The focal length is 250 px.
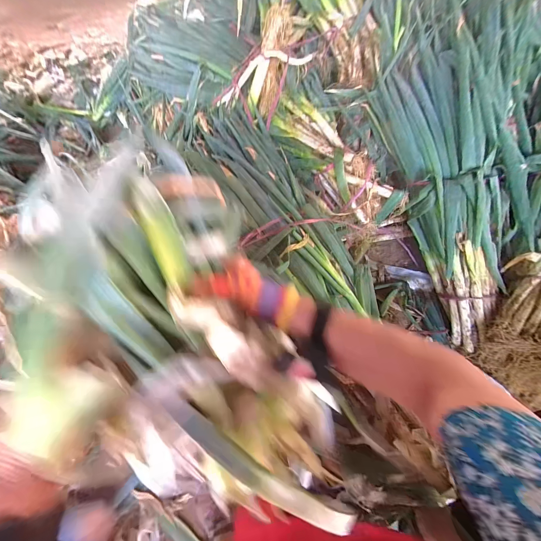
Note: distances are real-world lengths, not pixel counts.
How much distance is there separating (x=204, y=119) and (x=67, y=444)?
0.811 m

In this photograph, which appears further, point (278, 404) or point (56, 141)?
point (56, 141)

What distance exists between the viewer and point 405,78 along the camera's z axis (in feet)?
2.288

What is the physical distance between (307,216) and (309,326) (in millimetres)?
414

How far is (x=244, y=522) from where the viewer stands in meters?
0.380

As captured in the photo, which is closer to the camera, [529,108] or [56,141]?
[529,108]

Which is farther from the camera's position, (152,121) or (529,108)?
(152,121)

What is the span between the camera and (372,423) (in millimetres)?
569

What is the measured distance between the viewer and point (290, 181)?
27.25 inches

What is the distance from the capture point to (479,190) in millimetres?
628

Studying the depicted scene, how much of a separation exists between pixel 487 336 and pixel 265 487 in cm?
70.8

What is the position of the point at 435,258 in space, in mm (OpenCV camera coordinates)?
(481, -35, 718)

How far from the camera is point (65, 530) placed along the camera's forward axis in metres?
0.188

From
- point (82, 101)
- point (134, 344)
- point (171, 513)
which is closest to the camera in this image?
point (134, 344)

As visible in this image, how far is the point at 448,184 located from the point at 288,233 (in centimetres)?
44.9

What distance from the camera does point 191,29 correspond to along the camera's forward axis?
822mm

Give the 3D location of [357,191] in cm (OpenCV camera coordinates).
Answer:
(24.9, -22.7, 71.0)

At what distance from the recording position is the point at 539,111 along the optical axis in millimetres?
732

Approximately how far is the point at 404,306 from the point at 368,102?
62.8 centimetres

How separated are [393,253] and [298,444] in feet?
2.476

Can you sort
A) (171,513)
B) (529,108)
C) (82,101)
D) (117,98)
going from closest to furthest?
(171,513)
(529,108)
(117,98)
(82,101)

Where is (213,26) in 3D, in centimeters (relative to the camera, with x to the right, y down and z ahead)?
(-19.3, -82.6, 83.7)

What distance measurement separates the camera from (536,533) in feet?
0.464
